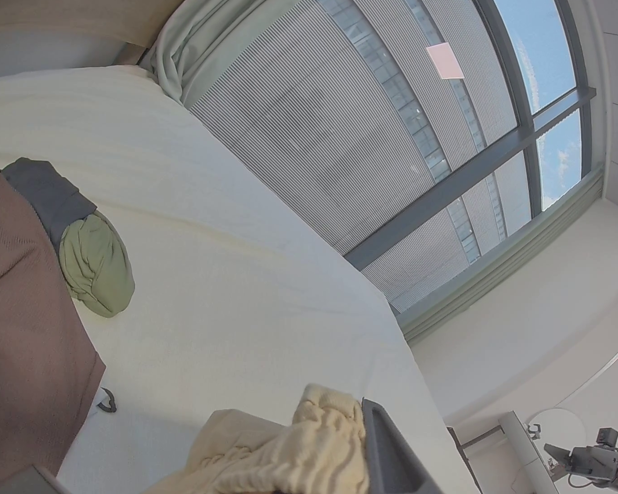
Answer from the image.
| camera-nearest of the spot at (159, 432) and the spot at (472, 269) | the spot at (159, 432) |
| camera-nearest of the spot at (304, 236) and the spot at (460, 428) | the spot at (304, 236) |
| camera-nearest of the spot at (170, 211) and the spot at (451, 252) | the spot at (170, 211) |
